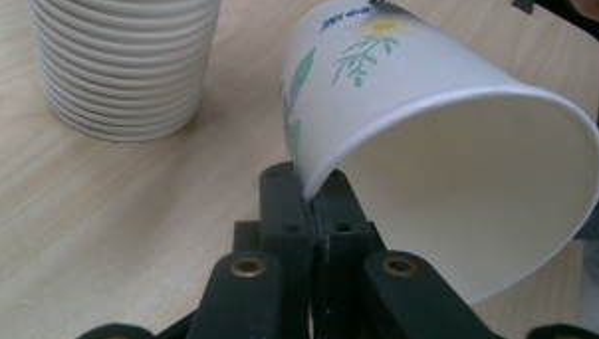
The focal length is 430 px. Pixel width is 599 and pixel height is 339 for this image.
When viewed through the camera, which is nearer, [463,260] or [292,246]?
[292,246]

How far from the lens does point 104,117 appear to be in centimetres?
17.0

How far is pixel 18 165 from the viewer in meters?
0.16

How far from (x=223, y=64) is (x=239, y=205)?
93 millimetres

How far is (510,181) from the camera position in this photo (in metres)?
0.12

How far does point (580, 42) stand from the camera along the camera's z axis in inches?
16.92

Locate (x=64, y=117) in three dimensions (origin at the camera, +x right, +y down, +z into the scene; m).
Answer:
(-0.101, -0.022, 0.175)

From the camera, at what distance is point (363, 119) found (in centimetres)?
8.5

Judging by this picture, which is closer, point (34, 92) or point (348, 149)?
point (348, 149)

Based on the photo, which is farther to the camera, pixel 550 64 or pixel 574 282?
pixel 550 64

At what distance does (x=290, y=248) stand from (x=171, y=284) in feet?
0.30

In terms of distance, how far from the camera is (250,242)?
0.09 metres

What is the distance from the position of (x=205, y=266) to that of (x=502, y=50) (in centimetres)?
31.6

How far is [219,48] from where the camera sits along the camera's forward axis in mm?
245

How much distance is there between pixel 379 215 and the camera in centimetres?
17.3

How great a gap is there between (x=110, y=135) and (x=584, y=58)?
0.42 meters

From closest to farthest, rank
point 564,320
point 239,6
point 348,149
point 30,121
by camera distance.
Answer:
point 348,149
point 30,121
point 564,320
point 239,6

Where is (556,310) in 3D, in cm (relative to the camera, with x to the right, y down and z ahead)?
(11.8, 6.5, 20.9)

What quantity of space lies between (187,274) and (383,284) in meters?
0.11

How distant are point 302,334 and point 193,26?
0.394ft

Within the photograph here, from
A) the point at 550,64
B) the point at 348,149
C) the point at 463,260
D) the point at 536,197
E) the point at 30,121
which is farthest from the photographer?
the point at 550,64

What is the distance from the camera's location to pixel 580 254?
240 mm

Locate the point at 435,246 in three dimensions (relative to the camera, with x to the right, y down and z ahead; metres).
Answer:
(0.047, 0.027, 0.155)
